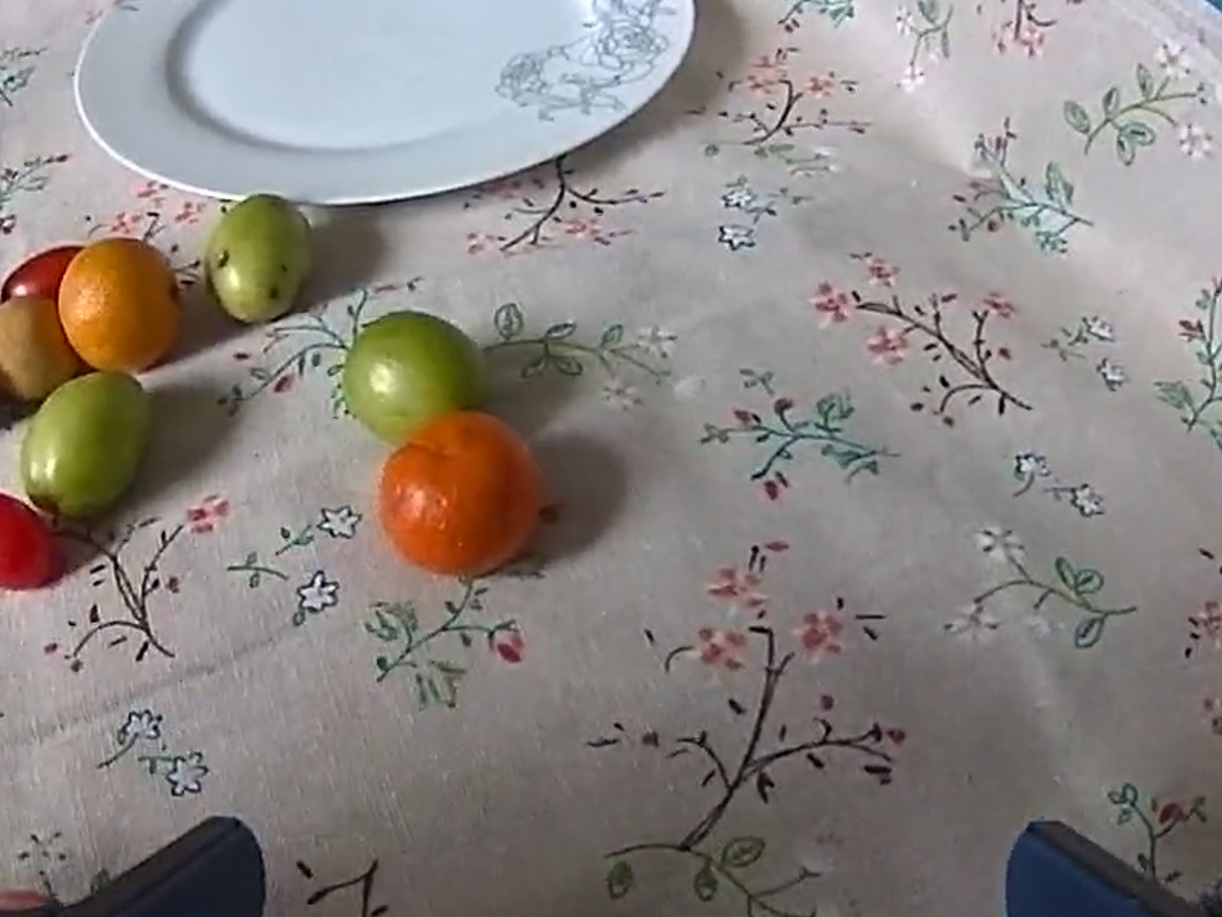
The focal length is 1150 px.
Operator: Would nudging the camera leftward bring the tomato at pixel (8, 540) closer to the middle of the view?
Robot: yes
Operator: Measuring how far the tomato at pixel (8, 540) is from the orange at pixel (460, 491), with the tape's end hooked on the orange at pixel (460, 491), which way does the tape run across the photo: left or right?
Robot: left
